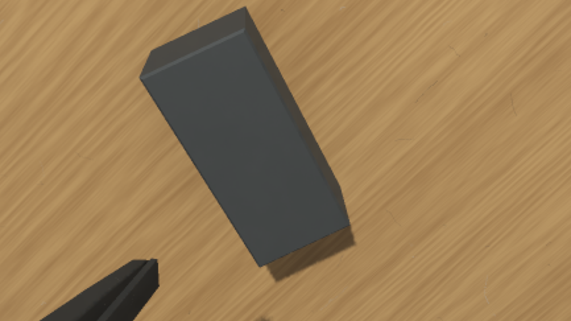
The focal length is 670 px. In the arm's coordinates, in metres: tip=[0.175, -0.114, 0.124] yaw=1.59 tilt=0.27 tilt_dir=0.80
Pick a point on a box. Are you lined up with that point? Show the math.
Box: pixel (245, 136)
Where the gripper would land: (353, 83)
Offset right in the image ≈ -0.036 m
Offset up in the image ≈ -0.004 m
Image right, in the arm's axes = (cos(yaw), sin(yaw)) = (cos(1.59), sin(1.59)) = (-0.019, 1.000)
Image up, in the arm's axes = (-sin(yaw), cos(yaw)) = (-1.000, -0.019)
Move = offset right × image right + offset up × image up = -0.036 × (-0.019, 1.000) + (-0.004) × (-1.000, -0.019) = (0.005, -0.036) m
New position = tip + move = (0.175, -0.114) + (0.005, -0.036) = (0.180, -0.150) m
Length of the move = √(0.005² + (-0.036)²) = 0.036 m
Lined up (within 0.02 m)? 0.036 ≥ 0.02, so no
